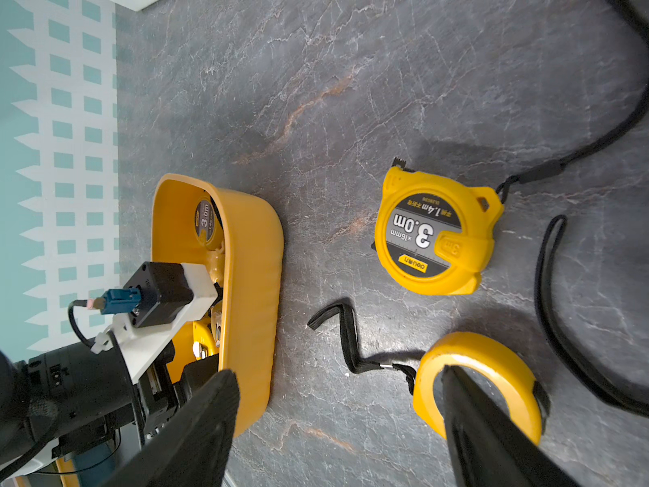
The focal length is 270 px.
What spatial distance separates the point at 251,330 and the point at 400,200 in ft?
0.55

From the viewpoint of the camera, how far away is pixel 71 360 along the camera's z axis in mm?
220

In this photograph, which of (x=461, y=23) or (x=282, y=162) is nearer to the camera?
(x=461, y=23)

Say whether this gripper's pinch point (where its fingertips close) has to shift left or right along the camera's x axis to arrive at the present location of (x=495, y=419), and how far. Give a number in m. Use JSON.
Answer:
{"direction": "right", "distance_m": 0.040}

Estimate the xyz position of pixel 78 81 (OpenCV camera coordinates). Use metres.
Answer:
(-0.527, -0.325, 0.601)

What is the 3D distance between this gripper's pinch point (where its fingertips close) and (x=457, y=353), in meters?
0.07

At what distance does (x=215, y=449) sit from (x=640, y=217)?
180 mm

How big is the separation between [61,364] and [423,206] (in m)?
0.28

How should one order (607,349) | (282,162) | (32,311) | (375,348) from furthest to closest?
(32,311) > (282,162) > (375,348) > (607,349)

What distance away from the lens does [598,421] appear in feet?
0.40

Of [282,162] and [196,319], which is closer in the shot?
[196,319]

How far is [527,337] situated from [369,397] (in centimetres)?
11.9

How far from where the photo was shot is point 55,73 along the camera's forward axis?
1.885 feet

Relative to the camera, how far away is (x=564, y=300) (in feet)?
0.42

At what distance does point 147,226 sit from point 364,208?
19.16 inches

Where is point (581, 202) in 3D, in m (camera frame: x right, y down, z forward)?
(0.119, -0.018, 0.120)

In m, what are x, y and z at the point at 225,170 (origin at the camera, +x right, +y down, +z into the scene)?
(-0.116, -0.081, 0.326)

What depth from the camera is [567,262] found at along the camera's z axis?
0.412ft

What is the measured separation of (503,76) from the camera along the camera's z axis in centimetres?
13.6

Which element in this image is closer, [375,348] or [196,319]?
[375,348]

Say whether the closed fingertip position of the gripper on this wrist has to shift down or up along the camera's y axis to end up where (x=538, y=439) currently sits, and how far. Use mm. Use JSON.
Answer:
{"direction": "down", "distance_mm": 34}

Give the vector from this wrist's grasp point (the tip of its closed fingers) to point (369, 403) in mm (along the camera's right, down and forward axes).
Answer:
(29, 65, 114)

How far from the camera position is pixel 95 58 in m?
0.61

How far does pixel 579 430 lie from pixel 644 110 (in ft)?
0.45

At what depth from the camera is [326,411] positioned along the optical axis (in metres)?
0.24

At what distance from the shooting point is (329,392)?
23.7 centimetres

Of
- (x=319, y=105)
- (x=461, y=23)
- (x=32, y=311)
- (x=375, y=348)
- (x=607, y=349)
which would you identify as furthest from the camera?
(x=32, y=311)
